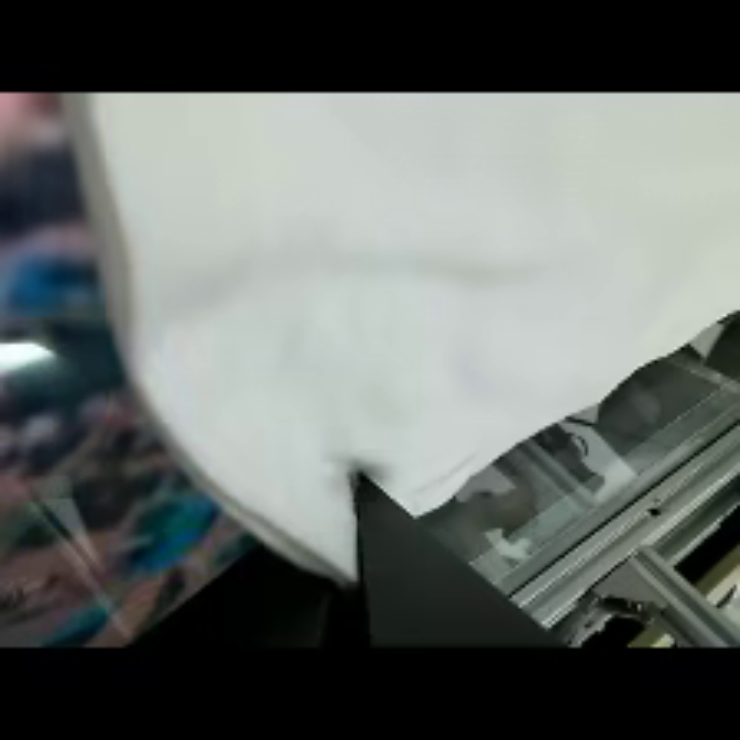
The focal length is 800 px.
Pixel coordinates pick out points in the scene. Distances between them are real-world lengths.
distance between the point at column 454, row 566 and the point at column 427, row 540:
1.1 cm
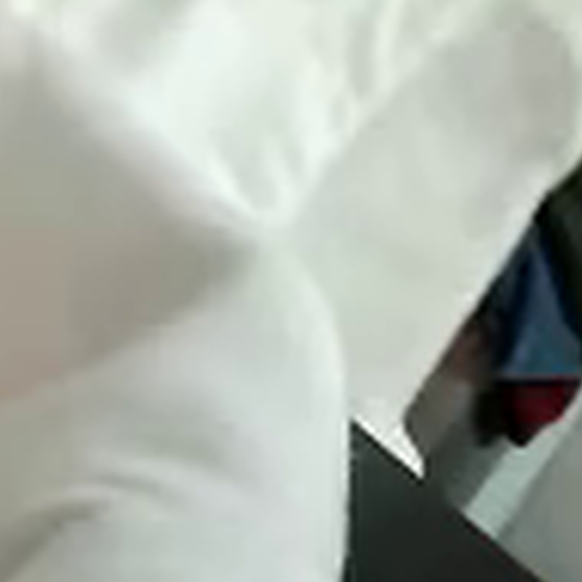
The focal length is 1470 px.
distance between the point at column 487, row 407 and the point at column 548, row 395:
4.1 cm
